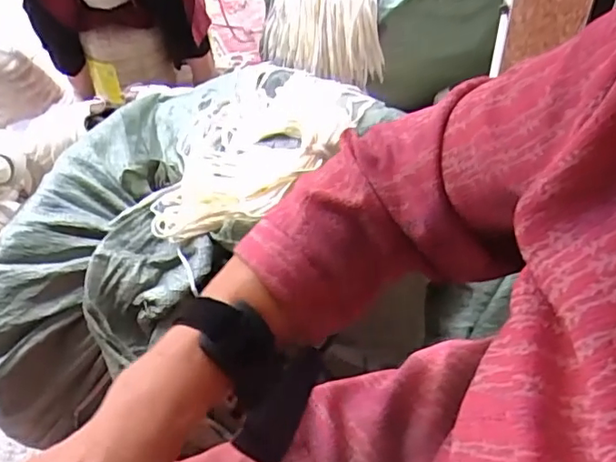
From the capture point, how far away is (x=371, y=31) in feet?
4.109

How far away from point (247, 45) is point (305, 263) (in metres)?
1.741

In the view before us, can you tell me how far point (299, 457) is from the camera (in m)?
0.385

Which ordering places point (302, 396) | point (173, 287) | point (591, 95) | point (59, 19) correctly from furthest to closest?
1. point (59, 19)
2. point (173, 287)
3. point (302, 396)
4. point (591, 95)

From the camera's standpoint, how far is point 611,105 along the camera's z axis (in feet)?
0.688

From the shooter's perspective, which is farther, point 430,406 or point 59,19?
point 59,19

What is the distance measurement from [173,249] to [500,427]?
1.664 ft

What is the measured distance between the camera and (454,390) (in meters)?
0.403

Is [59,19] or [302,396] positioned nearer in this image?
[302,396]

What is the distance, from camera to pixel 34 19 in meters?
1.203

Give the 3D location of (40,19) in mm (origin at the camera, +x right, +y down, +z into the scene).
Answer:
(-574, -453, 1199)

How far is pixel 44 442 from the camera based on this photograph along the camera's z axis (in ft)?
2.413

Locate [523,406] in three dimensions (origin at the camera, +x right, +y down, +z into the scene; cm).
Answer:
(8.4, 6.8, 23.2)

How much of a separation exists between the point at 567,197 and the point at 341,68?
3.722ft

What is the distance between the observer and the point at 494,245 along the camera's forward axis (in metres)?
0.331

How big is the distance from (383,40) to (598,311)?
3.699 ft

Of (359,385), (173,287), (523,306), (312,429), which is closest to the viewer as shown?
(523,306)

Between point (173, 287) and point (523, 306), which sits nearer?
point (523, 306)

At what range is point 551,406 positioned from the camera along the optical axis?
0.235 meters

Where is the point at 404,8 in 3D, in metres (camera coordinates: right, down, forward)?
(0.210, -0.482, 1.230)

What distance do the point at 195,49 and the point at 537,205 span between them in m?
1.302

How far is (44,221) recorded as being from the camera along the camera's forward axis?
71.5 cm

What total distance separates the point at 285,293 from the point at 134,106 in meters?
0.704
